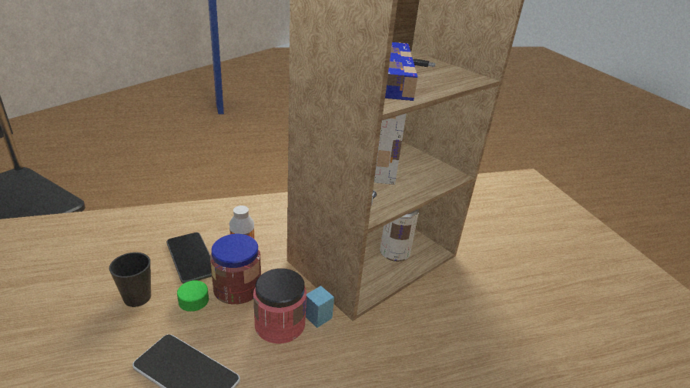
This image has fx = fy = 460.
Query: Which is the closer of the two, the can at (399, 237) or the box at (401, 74)?
Result: The box.
Query: Which is the closer of the two, the point at (510, 267) or the phone at (182, 366)?
Result: The phone at (182, 366).
Query: Which is the closer of the two, the block at (319, 306) or the point at (353, 131)?
Result: The point at (353, 131).
Query: What is the depth value of the point at (20, 296)? No need to be exact.
Result: 820 mm.
Query: What's the camera's distance to the point at (66, 314)? No need to be exact.
Result: 794 mm.
